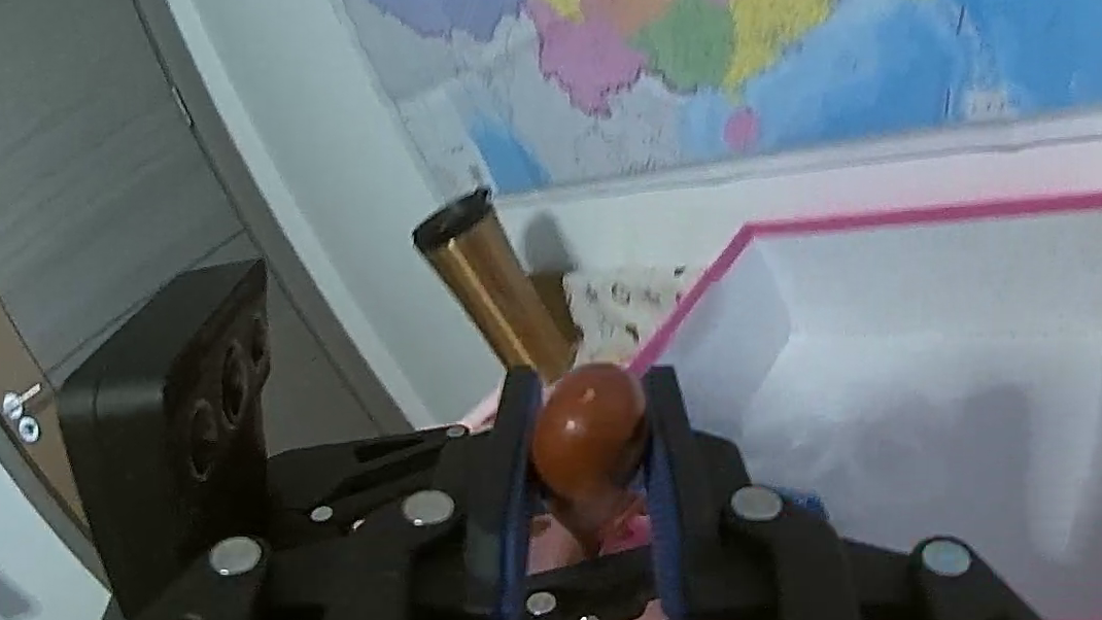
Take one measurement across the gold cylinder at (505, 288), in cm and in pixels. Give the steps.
Real size ≈ 6.9 cm
Opposite edges: (466, 313), (528, 274)
Apparent size = √((528 − 466)² + (313 − 274)²) = 73 px
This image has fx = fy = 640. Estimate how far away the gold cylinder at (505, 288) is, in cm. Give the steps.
Distance from the camera = focal length × real size ÷ apparent size = 640 × 6.9 ÷ 73 = 60.5 cm
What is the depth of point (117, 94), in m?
1.123
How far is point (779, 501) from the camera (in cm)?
7.8
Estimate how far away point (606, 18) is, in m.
0.476
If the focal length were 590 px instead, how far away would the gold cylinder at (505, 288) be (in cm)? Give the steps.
Distance from the camera = focal length × real size ÷ apparent size = 590 × 6.9 ÷ 73 = 55.8 cm
